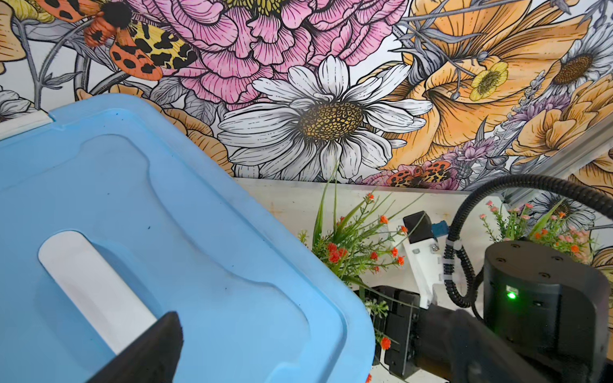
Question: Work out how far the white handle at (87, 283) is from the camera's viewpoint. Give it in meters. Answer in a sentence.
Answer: The camera is 0.183 meters from the white handle at (87, 283).

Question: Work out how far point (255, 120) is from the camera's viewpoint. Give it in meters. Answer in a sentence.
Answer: The camera is 0.412 meters from point (255, 120).

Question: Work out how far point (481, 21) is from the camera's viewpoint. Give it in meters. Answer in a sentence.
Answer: The camera is 0.329 meters from point (481, 21).

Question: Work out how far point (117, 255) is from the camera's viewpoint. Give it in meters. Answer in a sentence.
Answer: The camera is 0.199 meters from point (117, 255).

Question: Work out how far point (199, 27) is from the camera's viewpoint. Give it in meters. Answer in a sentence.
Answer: The camera is 0.300 meters from point (199, 27).

